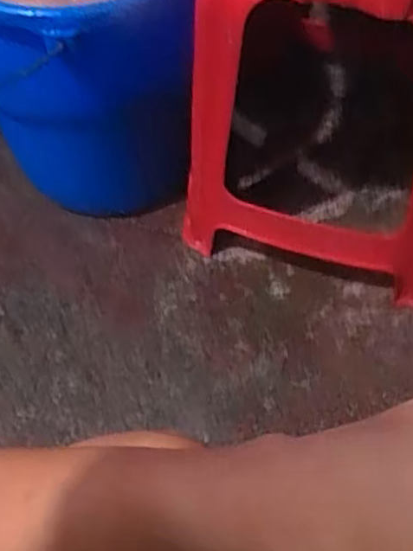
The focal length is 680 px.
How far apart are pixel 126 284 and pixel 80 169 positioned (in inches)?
6.15

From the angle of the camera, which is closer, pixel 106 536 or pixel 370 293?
pixel 106 536

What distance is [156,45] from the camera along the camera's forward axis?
70.8 cm

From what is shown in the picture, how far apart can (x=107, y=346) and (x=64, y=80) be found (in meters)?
0.32

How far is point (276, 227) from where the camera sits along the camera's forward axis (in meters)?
0.87

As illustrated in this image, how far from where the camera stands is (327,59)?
3.487 ft

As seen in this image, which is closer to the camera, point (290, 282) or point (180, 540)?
point (180, 540)

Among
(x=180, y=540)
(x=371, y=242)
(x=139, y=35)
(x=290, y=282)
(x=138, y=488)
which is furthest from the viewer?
(x=290, y=282)

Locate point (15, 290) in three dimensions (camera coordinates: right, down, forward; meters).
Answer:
(-0.261, 0.024, 0.955)

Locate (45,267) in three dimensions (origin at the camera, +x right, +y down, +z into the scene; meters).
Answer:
(-0.224, -0.006, 0.977)

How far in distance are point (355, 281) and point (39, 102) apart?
0.45 meters

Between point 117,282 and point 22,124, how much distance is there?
0.22 meters

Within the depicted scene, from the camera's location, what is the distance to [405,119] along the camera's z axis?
46.46 inches

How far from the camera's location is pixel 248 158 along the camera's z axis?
3.479 ft

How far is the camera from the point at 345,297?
92.2 centimetres

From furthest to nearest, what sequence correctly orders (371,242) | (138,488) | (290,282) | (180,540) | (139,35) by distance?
1. (290,282)
2. (371,242)
3. (139,35)
4. (138,488)
5. (180,540)

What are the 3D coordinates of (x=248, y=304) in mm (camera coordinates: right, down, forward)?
(57, 40, 909)

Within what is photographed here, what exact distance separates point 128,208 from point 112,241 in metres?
0.05

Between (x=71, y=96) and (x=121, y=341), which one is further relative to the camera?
(x=121, y=341)

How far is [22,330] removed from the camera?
91.4cm

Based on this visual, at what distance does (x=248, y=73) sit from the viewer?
1033 mm

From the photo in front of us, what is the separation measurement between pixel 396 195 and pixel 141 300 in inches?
16.35

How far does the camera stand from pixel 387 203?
1025 millimetres
